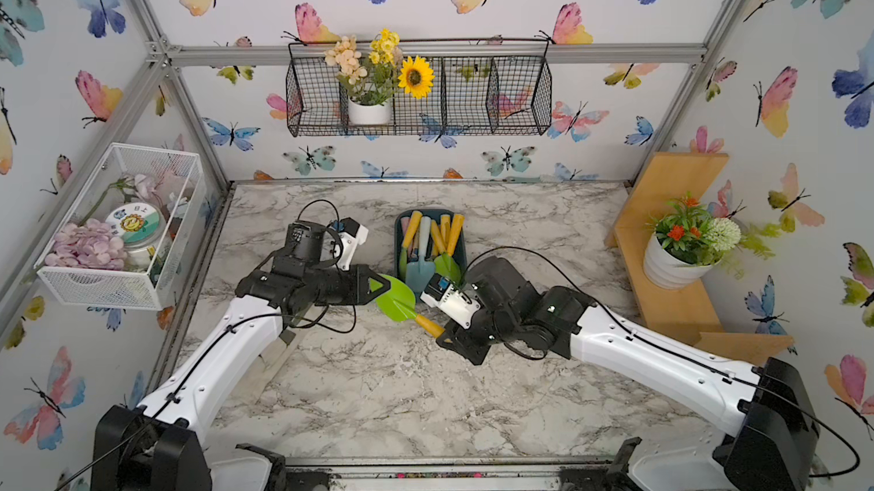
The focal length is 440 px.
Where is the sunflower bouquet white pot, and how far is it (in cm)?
(372, 73), 87.9 cm
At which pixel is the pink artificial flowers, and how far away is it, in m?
(92, 244), 0.608 m
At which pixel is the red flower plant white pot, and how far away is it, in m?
(682, 246), 0.832 m
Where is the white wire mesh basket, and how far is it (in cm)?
(127, 236), 65.3 cm
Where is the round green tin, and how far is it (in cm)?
(138, 224), 66.7 cm
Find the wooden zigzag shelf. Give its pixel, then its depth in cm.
(647, 180), 92.1 cm
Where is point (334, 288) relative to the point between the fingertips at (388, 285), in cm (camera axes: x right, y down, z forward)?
-8.1, -1.0, -10.6
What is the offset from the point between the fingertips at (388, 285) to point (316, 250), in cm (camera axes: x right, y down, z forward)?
-10.2, -7.2, -13.9
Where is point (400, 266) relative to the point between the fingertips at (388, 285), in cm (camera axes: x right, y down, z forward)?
1.8, -1.6, 19.0
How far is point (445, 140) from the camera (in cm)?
117.6
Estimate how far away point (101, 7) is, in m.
0.802
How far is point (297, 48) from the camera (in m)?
0.945
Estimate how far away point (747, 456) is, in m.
0.421
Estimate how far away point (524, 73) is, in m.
0.965
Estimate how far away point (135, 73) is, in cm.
90.0
